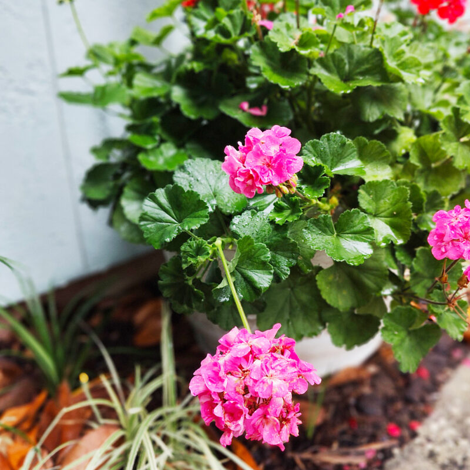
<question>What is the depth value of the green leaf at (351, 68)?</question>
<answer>That's 715 mm.</answer>
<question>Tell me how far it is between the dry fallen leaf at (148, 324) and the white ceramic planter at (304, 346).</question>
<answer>roughly 302 mm</answer>
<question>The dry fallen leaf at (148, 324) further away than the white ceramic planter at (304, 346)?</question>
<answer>yes</answer>
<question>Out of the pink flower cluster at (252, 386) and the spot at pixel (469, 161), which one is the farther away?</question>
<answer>The spot at pixel (469, 161) is further away.</answer>
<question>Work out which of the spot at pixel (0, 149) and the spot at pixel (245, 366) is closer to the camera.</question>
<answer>I'd say the spot at pixel (245, 366).</answer>
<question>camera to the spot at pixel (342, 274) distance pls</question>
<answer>Roughly 689 mm.</answer>
